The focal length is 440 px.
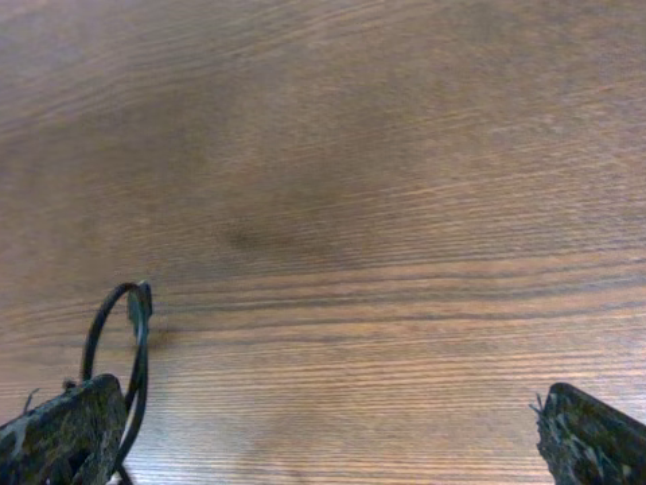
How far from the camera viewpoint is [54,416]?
74 mm

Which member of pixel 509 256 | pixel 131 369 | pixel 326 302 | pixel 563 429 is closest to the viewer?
pixel 563 429

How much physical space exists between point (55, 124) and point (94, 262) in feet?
0.371

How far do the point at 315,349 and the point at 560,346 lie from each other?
0.119 metres

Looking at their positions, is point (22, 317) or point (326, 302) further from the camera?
point (22, 317)

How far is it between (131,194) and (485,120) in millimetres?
223

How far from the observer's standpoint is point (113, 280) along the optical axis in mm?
286

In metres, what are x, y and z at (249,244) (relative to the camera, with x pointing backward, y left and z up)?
(-0.256, 0.042, -0.001)

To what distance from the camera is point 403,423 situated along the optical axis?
8.40 inches

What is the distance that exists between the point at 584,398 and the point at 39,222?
34.7 cm

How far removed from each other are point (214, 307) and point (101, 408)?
0.171 meters

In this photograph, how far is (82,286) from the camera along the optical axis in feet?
0.964

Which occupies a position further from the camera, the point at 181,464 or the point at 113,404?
the point at 181,464

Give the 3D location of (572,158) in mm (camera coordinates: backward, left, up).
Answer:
(-204, -119, 40)

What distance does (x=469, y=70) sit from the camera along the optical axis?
0.744 feet

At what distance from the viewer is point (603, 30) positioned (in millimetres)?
207

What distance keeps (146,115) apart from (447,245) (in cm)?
21.6

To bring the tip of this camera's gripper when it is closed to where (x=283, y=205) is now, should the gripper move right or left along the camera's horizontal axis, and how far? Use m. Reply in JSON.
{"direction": "left", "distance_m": 0.025}

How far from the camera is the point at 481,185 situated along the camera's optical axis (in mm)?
216

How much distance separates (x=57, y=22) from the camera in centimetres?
34.0

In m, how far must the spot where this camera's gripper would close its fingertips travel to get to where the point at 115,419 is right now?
0.047

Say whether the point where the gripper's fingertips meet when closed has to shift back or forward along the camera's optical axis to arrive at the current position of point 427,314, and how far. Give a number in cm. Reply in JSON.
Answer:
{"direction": "forward", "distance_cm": 12.2}

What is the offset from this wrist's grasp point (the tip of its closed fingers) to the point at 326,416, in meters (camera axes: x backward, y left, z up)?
(-0.132, 0.001, -0.056)

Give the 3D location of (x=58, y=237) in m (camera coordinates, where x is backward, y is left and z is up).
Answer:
(-0.307, 0.183, 0.003)

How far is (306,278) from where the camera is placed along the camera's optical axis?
241 millimetres

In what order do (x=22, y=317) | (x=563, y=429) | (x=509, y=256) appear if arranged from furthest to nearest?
1. (x=22, y=317)
2. (x=509, y=256)
3. (x=563, y=429)

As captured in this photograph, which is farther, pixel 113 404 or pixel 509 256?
pixel 509 256
